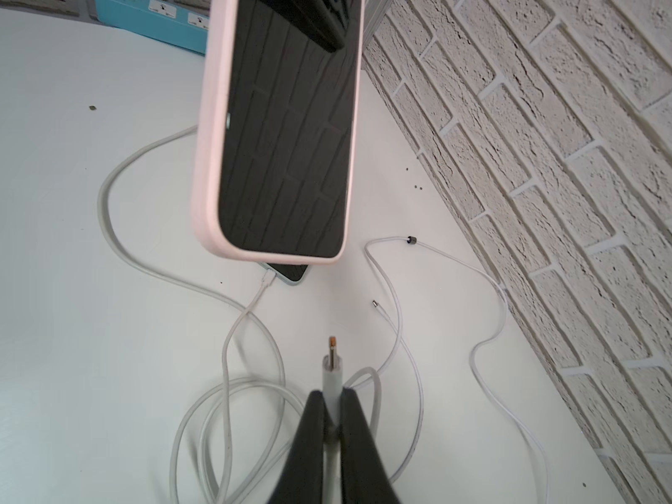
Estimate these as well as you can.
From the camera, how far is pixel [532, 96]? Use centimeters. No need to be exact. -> About 47 centimeters
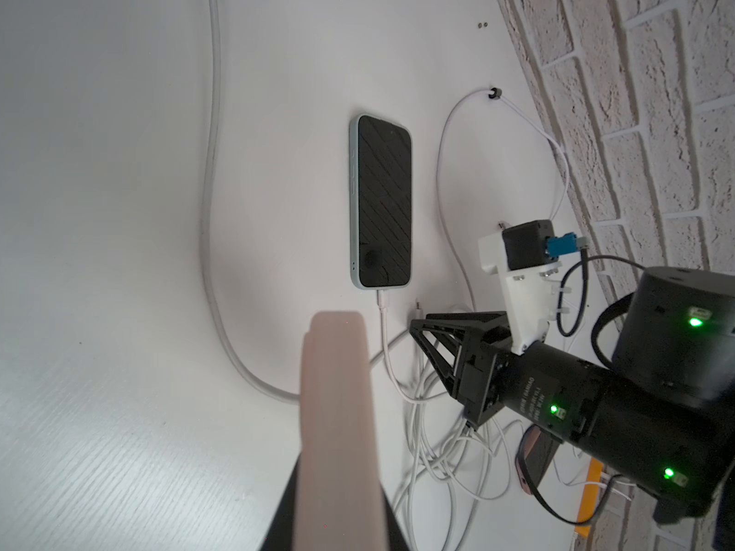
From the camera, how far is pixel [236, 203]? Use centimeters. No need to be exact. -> About 22 centimeters
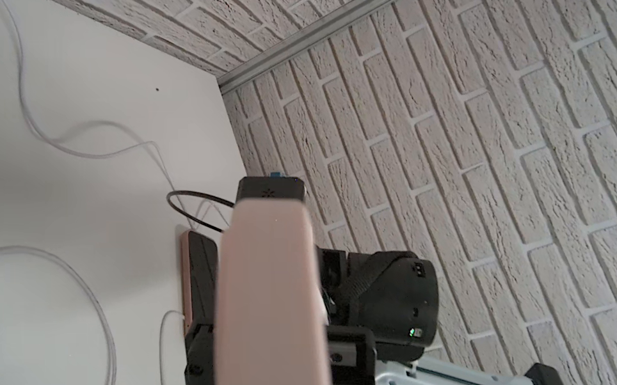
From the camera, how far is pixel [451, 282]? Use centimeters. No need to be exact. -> About 81 centimeters
